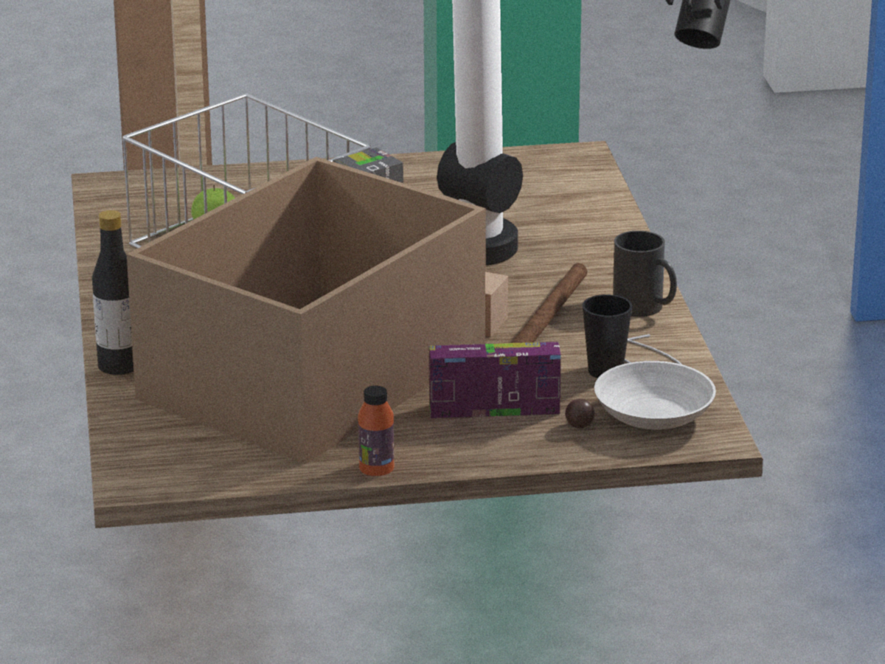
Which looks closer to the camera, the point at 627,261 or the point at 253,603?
the point at 627,261

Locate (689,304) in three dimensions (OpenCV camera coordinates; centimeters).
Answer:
(51.9, -5.8, 592.6)

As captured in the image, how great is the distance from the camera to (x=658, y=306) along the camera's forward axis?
407.6 centimetres

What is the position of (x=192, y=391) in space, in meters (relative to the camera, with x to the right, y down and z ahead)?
(-0.334, 0.080, 3.775)

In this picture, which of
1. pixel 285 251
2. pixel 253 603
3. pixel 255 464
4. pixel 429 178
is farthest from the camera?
pixel 253 603

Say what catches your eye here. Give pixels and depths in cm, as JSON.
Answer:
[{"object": "bottle", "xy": [112, 299], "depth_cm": 386.3}, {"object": "bowl", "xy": [655, 394], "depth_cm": 384.5}]

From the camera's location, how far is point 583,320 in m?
3.881

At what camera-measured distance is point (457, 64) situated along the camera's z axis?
4.108 m

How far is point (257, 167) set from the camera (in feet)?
14.923

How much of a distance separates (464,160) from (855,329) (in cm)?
185.7

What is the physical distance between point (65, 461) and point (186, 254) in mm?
1589

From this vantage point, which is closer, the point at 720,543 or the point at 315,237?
the point at 315,237

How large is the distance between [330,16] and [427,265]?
372.8 centimetres

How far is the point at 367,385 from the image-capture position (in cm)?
376.0

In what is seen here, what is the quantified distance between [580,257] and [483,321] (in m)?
0.344

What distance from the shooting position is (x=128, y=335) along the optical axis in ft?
12.780

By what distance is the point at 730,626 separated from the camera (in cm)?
483.2

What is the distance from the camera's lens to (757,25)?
290.15 inches
